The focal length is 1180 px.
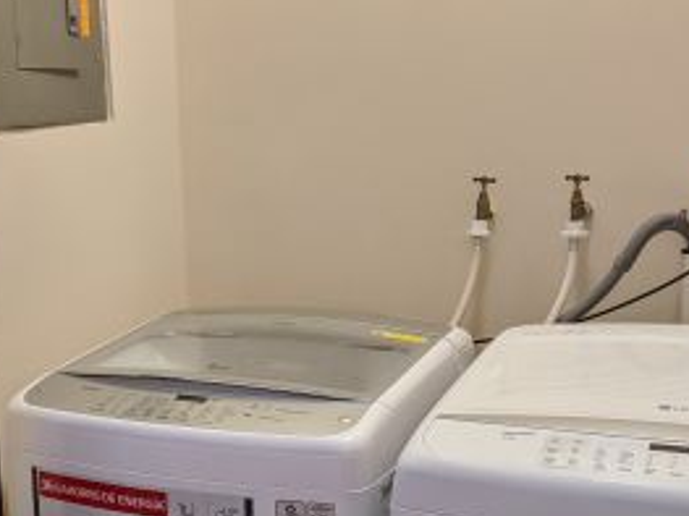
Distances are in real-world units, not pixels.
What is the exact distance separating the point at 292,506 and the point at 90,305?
0.69m

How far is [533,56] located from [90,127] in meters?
0.75

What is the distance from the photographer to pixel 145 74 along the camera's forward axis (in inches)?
84.3

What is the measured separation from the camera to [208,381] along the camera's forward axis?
1.58m

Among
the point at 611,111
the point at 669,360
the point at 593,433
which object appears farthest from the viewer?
the point at 611,111

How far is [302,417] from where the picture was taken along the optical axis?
58.1 inches

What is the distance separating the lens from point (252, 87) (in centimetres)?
220

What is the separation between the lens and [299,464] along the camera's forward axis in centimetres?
141

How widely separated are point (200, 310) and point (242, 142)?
362 mm

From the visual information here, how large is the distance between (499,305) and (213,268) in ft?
1.84

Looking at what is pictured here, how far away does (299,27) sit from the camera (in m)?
2.15

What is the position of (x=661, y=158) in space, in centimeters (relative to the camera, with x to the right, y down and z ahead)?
(51, -16, 198)

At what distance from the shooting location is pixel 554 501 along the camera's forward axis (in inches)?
51.2

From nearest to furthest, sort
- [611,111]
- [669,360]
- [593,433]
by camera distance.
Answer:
[593,433], [669,360], [611,111]

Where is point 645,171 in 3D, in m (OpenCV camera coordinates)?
(0.49, -0.14, 1.99)

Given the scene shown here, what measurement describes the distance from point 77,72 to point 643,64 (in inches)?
35.9

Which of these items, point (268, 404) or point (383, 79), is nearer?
point (268, 404)

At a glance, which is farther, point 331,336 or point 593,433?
point 331,336

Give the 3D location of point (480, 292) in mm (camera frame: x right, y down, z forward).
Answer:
(238, 61, 2112)

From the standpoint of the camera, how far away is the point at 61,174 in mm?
1866

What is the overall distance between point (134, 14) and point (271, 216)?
1.45 ft

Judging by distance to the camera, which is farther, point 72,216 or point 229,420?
point 72,216

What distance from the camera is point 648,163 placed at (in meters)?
1.98
